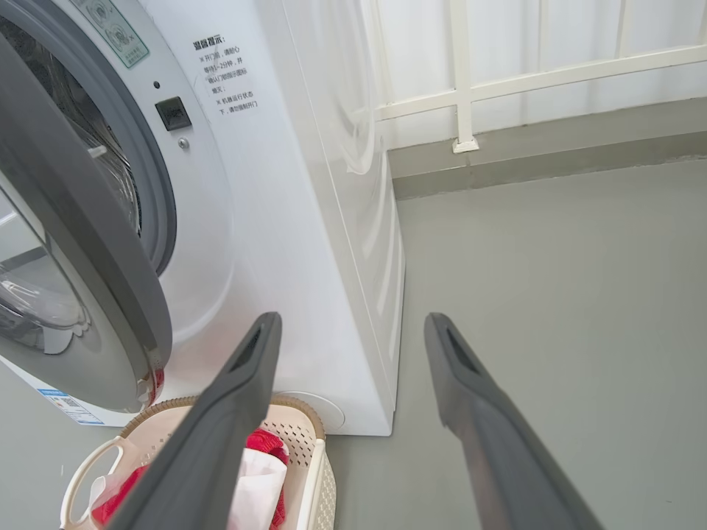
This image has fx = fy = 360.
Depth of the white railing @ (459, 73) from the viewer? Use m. 0.993 meters.
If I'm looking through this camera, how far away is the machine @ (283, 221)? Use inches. 12.5 inches.
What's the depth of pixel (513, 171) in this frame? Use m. 1.028 meters.
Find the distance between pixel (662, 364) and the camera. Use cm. 52.4 centimeters.
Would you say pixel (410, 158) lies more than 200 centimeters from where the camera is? No.
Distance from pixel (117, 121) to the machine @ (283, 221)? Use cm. 16.6 centimeters.
